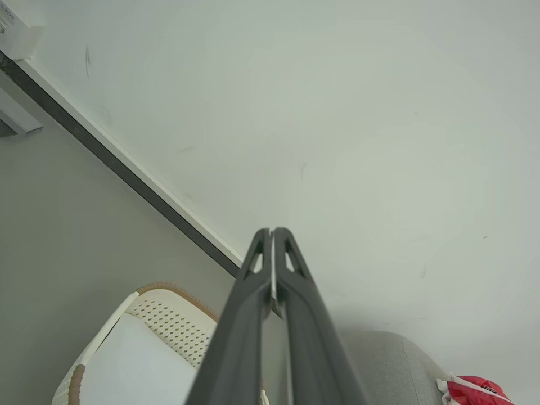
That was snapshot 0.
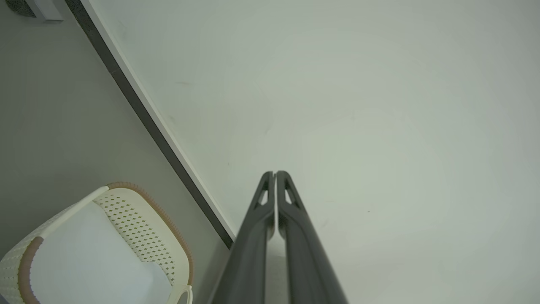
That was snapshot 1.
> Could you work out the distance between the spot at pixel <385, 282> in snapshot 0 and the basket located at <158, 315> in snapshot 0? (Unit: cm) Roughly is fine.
around 59 centimeters
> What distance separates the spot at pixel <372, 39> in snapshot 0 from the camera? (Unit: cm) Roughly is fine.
around 50 centimeters
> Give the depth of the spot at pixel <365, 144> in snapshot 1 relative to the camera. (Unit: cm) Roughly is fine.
around 62 centimeters
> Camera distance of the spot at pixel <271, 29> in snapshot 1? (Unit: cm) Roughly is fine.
around 50 centimeters
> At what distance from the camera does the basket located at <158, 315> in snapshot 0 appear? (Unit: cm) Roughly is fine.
around 49 centimeters
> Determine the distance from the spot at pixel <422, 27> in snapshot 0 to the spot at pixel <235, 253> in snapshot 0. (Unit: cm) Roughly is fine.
around 64 centimeters
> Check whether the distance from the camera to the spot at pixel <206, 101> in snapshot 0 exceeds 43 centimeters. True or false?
true
